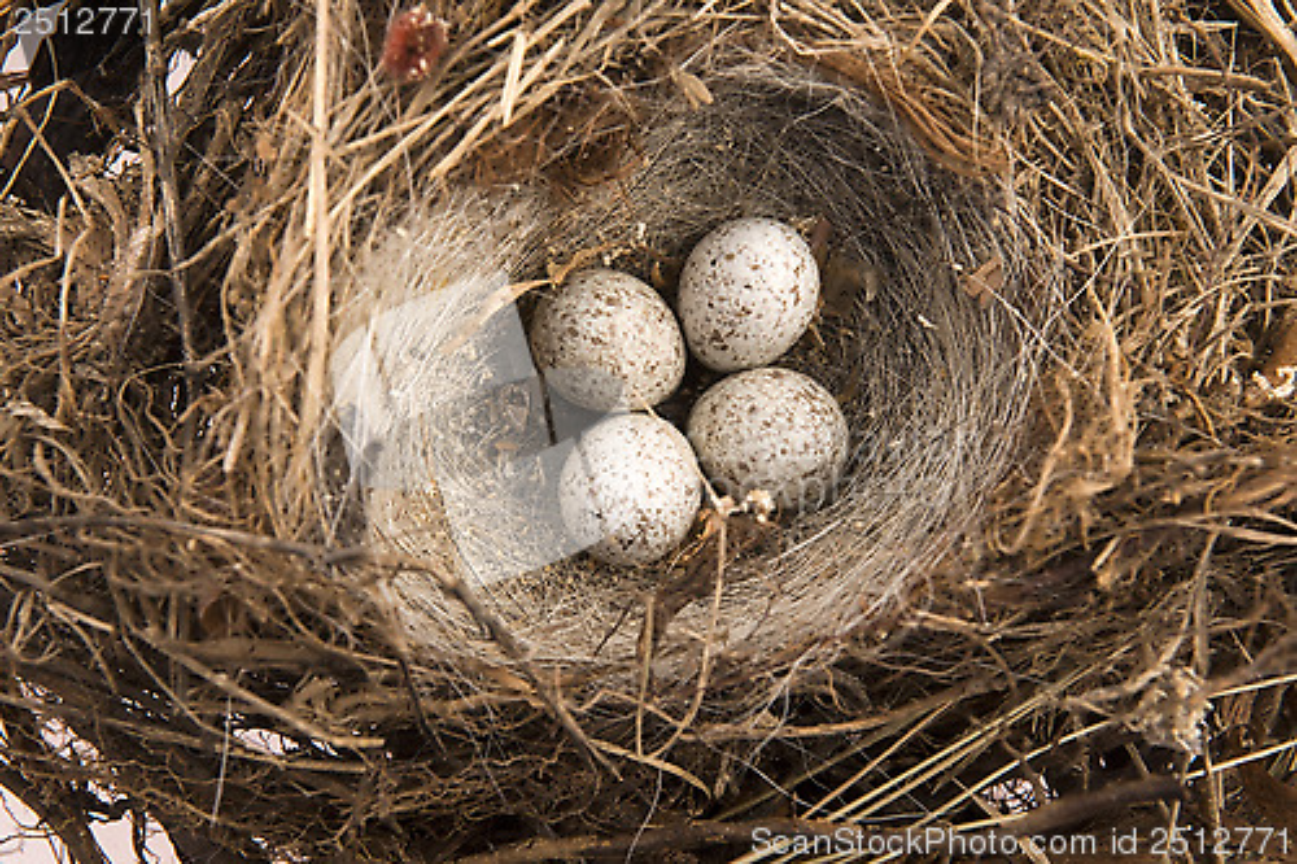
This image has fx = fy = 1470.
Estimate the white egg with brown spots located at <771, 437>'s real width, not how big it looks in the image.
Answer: 0.015 metres
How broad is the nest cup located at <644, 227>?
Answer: 0.080 metres
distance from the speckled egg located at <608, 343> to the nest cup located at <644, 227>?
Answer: 0.017 metres
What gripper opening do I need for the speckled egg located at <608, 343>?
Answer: 0.016 metres
